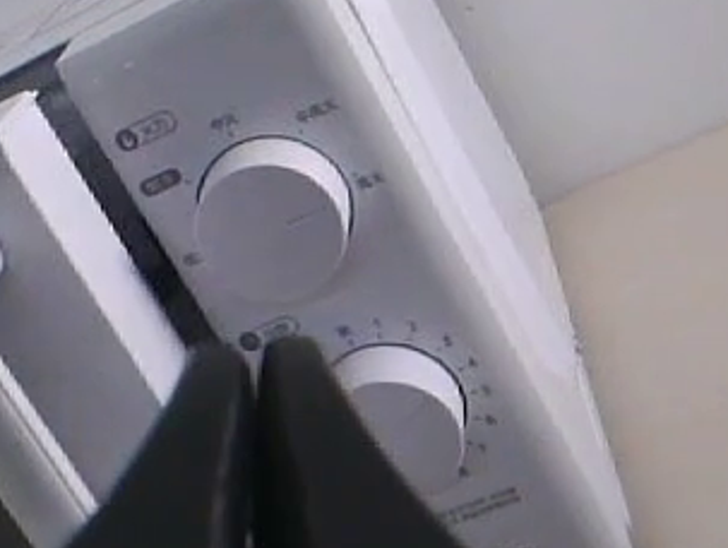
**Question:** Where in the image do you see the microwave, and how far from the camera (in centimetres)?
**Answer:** (x=457, y=207), 36.8 cm

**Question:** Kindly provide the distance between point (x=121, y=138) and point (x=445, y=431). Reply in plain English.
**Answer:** It comes to 12.7 cm.

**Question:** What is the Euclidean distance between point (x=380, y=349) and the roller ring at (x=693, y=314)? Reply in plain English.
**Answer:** I can't answer that: there isn't a roller ring in the photo.

